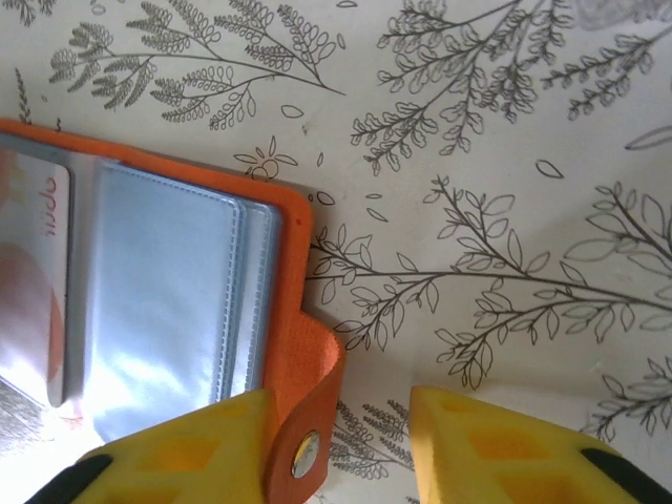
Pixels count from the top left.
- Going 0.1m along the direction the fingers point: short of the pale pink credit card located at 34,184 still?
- no
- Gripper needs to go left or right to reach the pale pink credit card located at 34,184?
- left
